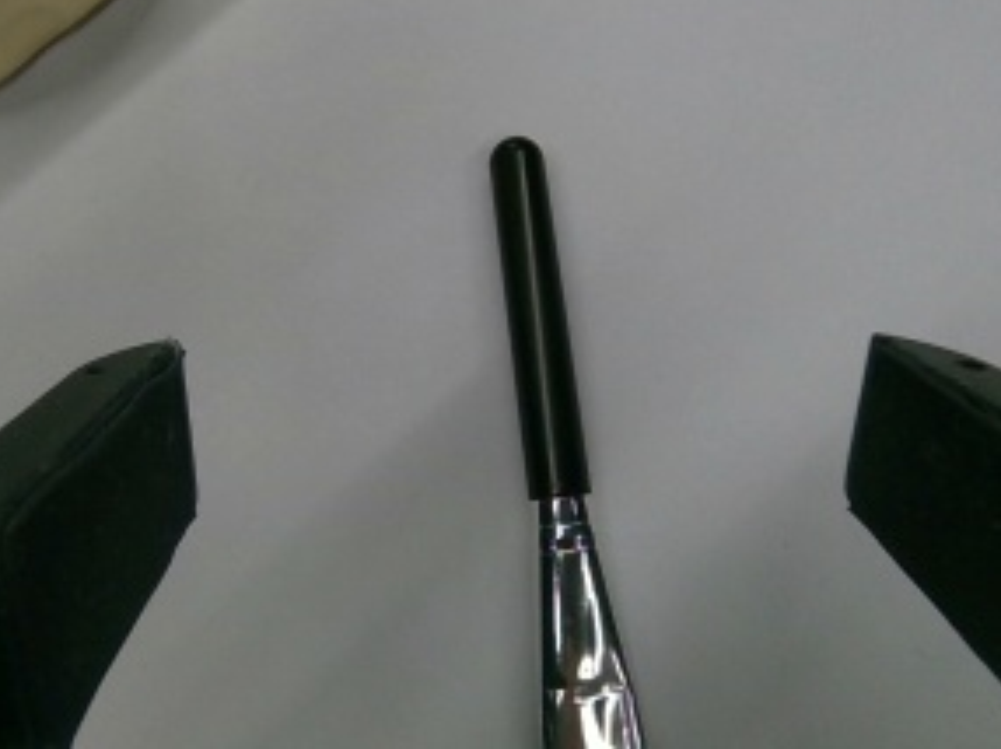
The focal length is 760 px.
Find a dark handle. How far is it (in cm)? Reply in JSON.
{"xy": [519, 183], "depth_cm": 15.6}
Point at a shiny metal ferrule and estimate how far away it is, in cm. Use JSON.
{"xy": [572, 600], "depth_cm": 13.9}
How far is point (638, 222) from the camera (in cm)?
16.1
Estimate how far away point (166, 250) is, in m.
0.173
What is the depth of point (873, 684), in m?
0.134
